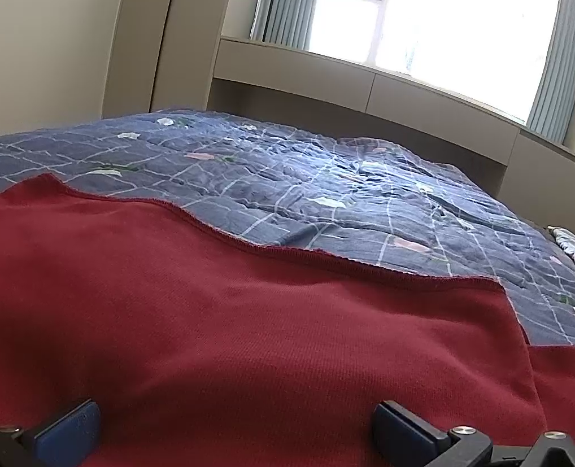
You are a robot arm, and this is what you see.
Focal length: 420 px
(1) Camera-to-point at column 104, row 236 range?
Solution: Around 0.24 m
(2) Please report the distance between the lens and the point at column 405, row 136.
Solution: Around 1.84 m
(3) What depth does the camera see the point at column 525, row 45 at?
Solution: Around 1.99 m
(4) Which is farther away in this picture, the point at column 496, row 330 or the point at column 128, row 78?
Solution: The point at column 128, row 78
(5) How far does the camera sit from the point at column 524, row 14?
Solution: Around 1.94 m
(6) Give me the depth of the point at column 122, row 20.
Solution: Around 1.76 m
